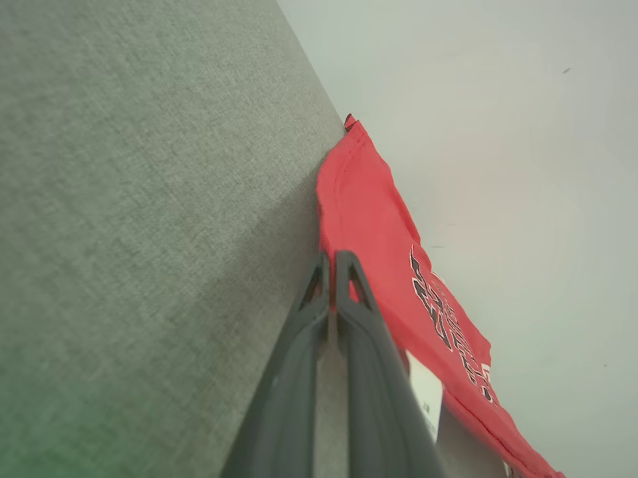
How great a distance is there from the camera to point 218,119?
138 mm

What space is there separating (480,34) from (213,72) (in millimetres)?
405

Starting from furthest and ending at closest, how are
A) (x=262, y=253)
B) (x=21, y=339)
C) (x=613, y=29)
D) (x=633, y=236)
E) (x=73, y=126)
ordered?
(x=633, y=236), (x=613, y=29), (x=262, y=253), (x=73, y=126), (x=21, y=339)

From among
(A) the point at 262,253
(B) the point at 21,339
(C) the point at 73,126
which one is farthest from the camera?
(A) the point at 262,253

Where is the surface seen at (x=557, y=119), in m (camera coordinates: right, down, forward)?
(0.322, -0.163, 0.420)

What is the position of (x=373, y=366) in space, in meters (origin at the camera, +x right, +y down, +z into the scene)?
(0.012, 0.027, 0.066)

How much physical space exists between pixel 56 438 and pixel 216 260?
6.1cm

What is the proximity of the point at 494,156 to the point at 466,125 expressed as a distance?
0.06 meters

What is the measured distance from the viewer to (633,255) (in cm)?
47.2

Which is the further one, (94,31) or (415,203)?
(415,203)

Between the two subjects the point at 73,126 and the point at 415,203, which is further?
the point at 415,203

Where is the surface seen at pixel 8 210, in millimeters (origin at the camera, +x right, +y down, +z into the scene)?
(-68, -6, 69)

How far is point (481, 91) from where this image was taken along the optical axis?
16.96 inches

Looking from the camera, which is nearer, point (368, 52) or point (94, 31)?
point (94, 31)

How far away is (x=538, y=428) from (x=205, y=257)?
3.044ft

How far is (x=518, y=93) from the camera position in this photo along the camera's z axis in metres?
0.42

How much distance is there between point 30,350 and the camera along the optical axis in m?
0.07

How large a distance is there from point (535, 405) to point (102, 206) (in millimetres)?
885

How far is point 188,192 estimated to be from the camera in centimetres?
11.0

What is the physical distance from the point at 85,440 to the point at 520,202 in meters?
0.56

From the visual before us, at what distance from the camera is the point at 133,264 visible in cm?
8.7

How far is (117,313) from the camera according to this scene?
0.262 feet

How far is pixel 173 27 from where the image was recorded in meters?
0.13
